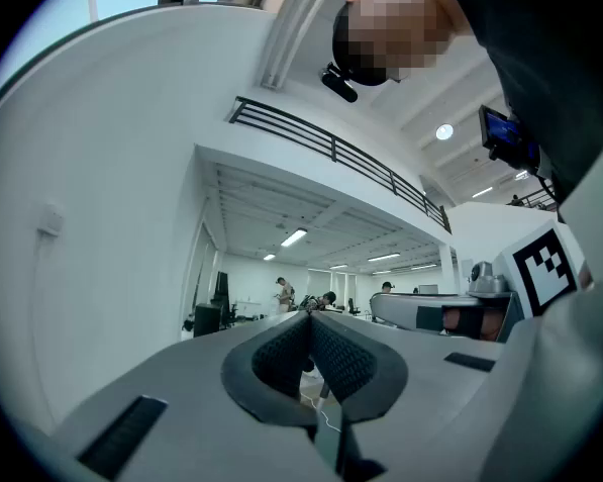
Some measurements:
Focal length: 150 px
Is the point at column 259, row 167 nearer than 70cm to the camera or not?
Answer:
no
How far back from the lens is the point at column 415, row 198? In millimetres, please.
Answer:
3225mm
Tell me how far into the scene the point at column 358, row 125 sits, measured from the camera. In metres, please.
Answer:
2.960m
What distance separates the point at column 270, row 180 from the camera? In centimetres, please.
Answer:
202.8cm
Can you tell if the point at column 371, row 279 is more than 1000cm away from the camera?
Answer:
no
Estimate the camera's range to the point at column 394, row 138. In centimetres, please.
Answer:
337.3cm
